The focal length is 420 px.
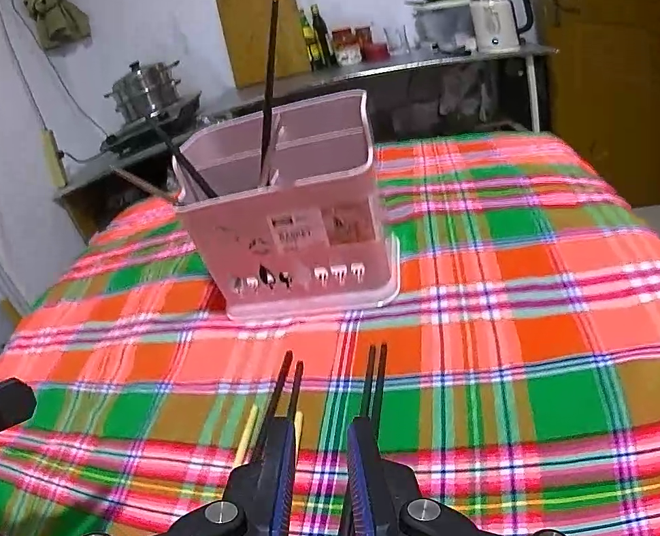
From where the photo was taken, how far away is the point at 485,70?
57.89 inches

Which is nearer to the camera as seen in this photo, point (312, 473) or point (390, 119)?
point (312, 473)

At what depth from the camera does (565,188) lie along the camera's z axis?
36.8 centimetres

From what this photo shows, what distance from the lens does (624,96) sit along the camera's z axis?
1243 mm

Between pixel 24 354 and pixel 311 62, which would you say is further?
pixel 311 62

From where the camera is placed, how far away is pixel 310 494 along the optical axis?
0.654 feet

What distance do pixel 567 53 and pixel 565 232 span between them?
52.04 inches

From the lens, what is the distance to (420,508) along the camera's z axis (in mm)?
73

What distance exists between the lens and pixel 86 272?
51.3 cm

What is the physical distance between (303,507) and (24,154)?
1577 mm

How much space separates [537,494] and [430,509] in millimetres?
135

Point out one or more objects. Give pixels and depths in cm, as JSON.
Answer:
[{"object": "plaid-covered worktop", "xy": [558, 346], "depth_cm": 23.0}, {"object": "pink holder", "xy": [293, 224], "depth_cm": 28.5}]

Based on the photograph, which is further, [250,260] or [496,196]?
[496,196]

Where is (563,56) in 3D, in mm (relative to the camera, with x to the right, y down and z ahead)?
(823, -787, 1189)

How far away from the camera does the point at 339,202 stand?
0.887 feet

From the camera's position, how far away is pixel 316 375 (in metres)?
0.27

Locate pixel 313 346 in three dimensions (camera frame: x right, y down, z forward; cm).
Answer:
(-1.2, 5.5, 29.2)

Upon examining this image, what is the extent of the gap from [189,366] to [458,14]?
149.2 cm
